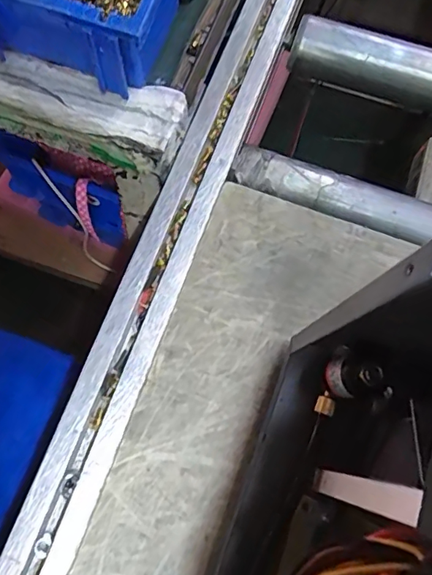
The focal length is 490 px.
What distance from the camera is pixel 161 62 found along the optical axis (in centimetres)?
34.4

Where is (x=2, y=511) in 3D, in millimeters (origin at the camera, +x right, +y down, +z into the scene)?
(-160, 167, 360)

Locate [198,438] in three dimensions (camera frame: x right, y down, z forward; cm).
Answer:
(-1.1, 9.1, 29.8)

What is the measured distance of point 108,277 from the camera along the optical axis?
0.676 m

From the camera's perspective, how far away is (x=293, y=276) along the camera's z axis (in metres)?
0.337

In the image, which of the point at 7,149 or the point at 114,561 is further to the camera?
the point at 7,149

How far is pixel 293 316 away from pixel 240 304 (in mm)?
35

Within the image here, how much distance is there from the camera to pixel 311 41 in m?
0.427

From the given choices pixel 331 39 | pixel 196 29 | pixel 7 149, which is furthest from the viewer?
pixel 7 149

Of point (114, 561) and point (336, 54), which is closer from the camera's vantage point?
point (114, 561)

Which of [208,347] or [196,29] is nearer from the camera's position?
[208,347]

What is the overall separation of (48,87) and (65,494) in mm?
273

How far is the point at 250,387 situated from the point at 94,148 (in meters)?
0.201

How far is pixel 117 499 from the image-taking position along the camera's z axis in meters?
0.285

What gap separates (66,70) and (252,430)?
280 millimetres

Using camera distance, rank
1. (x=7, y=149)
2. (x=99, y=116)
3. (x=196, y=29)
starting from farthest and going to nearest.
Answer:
(x=7, y=149) → (x=196, y=29) → (x=99, y=116)

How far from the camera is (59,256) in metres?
0.690

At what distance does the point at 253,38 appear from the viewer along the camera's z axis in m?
0.418

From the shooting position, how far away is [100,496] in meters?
0.284

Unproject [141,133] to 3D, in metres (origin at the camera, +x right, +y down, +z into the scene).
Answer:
(-0.052, -0.106, 0.331)

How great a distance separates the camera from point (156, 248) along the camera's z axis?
33.7cm

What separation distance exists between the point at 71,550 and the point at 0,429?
0.500 ft

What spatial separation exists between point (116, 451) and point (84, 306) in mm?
706
